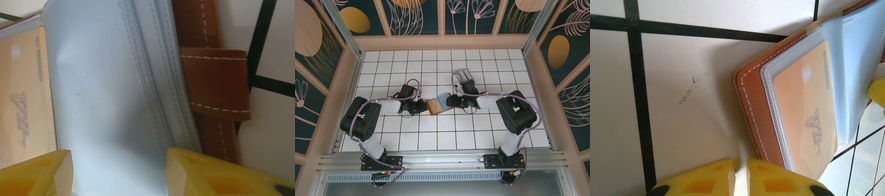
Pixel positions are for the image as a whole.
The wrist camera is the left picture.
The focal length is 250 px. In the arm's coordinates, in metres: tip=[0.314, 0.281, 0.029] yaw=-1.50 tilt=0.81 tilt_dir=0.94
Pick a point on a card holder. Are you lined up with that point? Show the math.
Card holder: pixel (199, 11)
Spot straight below the gripper: (131, 156)
Gap right in the image ≈ 0.027 m
Gap up in the image ≈ 0.054 m
Image right, in the arm's axes = (cos(yaw), sin(yaw)) = (cos(-1.50), sin(-1.50)) = (0.071, -0.997)
Image up, in the arm's axes = (-sin(yaw), cos(yaw)) = (0.997, 0.071)
Move = gap right × image right + gap up × image up = 0.027 × (0.071, -0.997) + 0.054 × (0.997, 0.071) = (0.056, -0.023) m
Target = tip + move = (0.314, 0.281) + (0.056, -0.023) = (0.370, 0.258) m
Distance to move = √(0.056² + (-0.023)²) = 0.061 m
Lined up (within 0.02 m)? 0.061 ≥ 0.02, so no
